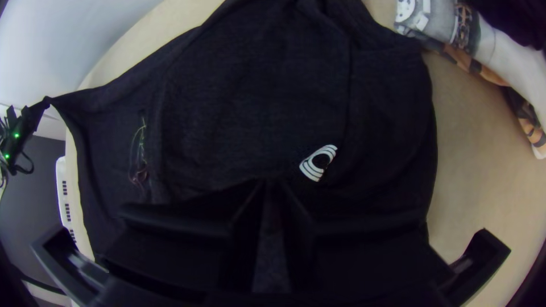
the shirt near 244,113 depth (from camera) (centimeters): 14
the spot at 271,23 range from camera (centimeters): 15
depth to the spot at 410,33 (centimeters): 11
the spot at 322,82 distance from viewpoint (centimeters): 13
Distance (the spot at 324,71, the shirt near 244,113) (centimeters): 7
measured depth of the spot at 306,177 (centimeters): 12
